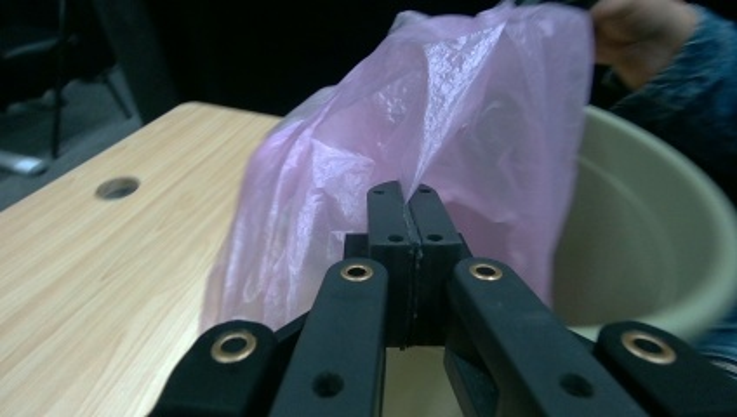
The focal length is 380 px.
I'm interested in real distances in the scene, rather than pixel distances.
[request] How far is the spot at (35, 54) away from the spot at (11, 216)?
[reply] 158.0 centimeters.
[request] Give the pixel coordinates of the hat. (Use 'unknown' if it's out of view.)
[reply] unknown
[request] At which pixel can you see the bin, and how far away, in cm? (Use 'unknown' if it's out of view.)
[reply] (644, 233), 21.0 centimeters
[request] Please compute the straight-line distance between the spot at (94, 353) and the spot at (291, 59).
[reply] 112.8 centimeters.
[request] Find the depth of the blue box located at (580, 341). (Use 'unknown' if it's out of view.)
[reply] unknown
